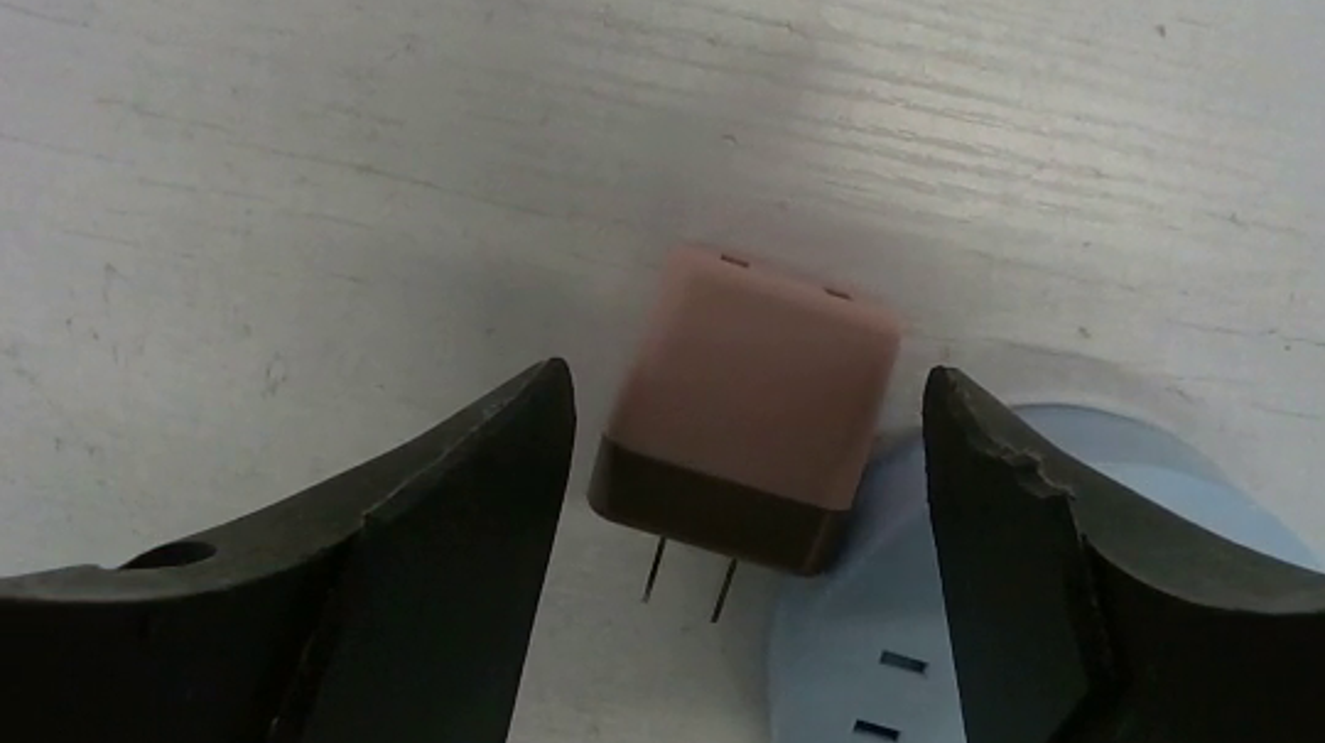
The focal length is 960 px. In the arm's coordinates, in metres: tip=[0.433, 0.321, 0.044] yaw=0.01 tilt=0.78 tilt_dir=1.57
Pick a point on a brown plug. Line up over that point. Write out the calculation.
Brown plug: at (749, 403)
Spot straight below the gripper: (745, 390)
Error right in the image ≈ 0.000 m
Error up in the image ≈ -0.002 m
Image right, in the arm's axes = (cos(yaw), sin(yaw)) = (cos(0.01), sin(0.01)) = (1.000, 0.010)
Image up, in the arm's axes = (-sin(yaw), cos(yaw)) = (-0.010, 1.000)
Move = error right × image right + error up × image up = 0.000 × (1.000, 0.010) + (-0.002) × (-0.010, 1.000) = (0.000, -0.002) m
Target = tip + move = (0.433, 0.321) + (0.000, -0.002) = (0.433, 0.319) m
Length of the move = √(0.000² + (-0.002)²) = 0.002 m
Lined up already (within 0.02 m)? 0.002 < 0.02, so yes
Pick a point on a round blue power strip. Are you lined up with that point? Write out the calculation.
Round blue power strip: at (842, 682)
Spot straight below the gripper: (745, 390)
Error right in the image ≈ 0.016 m
Error up in the image ≈ -0.047 m
Image right, in the arm's axes = (cos(yaw), sin(yaw)) = (cos(0.01), sin(0.01)) = (1.000, 0.010)
Image up, in the arm's axes = (-sin(yaw), cos(yaw)) = (-0.010, 1.000)
Move = error right × image right + error up × image up = 0.016 × (1.000, 0.010) + (-0.047) × (-0.010, 1.000) = (0.016, -0.047) m
Target = tip + move = (0.433, 0.321) + (0.016, -0.047) = (0.449, 0.274) m
Length of the move = √(0.016² + (-0.047)²) = 0.050 m
Lined up (within 0.02 m)? 0.050 ≥ 0.02, so no
